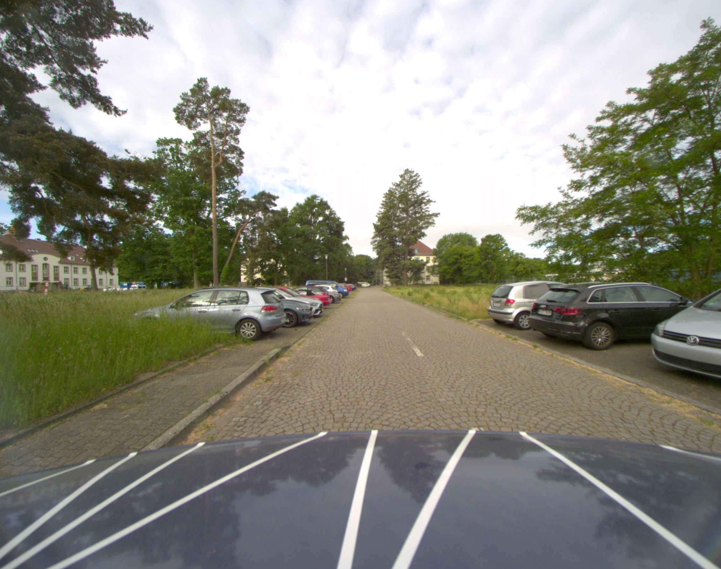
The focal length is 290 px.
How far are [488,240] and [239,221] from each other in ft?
168

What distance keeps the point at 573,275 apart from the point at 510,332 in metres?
5.15

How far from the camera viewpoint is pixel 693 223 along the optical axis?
9052 mm

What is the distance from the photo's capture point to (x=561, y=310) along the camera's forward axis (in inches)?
244

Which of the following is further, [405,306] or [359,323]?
[405,306]

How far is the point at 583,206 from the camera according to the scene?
41.7 ft

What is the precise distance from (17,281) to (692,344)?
12708 cm

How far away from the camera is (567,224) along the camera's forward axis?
11.4 m

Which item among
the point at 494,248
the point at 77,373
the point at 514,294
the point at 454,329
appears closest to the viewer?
the point at 77,373

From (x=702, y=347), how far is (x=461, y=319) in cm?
847

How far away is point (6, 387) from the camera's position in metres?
3.31

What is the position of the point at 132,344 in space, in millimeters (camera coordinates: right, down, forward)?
(-3834, 1020, 5090)

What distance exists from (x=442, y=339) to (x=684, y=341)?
4818mm

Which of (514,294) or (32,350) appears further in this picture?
(514,294)

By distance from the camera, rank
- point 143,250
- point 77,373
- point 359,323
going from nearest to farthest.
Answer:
point 77,373 < point 359,323 < point 143,250

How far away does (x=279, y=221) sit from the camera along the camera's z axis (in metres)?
58.3

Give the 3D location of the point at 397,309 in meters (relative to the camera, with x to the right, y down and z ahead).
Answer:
(2.29, 1.47, 17.06)

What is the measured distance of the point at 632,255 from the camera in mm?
10245

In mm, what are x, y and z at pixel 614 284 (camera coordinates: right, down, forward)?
(9778, 8, 10573)

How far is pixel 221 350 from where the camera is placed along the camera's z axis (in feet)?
22.1

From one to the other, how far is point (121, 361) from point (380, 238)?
73.9 meters

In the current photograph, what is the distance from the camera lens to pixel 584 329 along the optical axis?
5891 millimetres

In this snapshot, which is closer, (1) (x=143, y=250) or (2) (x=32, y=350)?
(2) (x=32, y=350)
